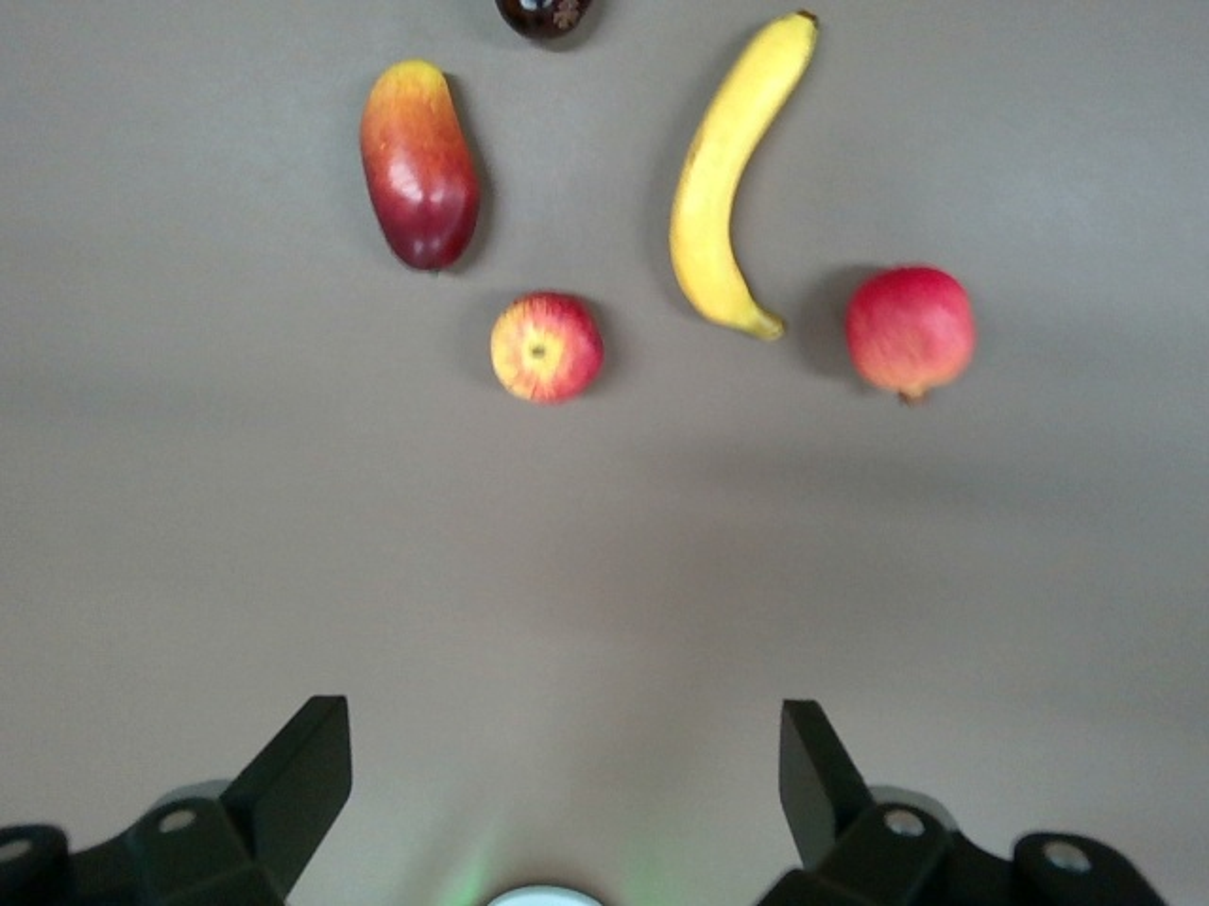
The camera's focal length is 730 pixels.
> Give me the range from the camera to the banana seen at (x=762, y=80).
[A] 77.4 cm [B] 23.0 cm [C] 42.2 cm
C
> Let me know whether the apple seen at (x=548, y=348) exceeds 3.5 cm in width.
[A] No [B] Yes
B
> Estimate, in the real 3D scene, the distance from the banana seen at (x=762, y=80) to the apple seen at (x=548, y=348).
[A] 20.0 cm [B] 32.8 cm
A
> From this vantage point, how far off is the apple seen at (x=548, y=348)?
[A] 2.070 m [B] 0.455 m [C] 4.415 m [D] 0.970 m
B
